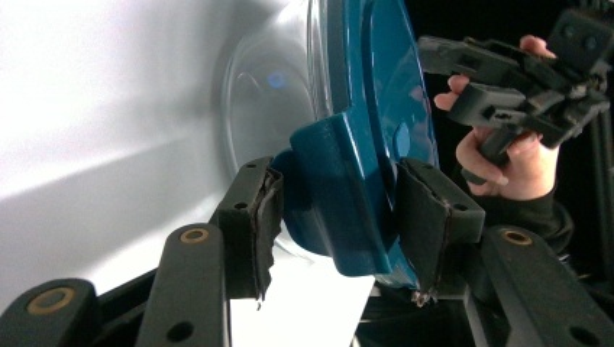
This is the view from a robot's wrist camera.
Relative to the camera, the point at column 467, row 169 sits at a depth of 29.3 centimetres.
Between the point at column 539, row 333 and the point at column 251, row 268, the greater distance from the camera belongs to the point at column 251, row 268.
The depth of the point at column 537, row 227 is 30.2 centimetres.
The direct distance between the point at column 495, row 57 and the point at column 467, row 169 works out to 10.2 centimetres.
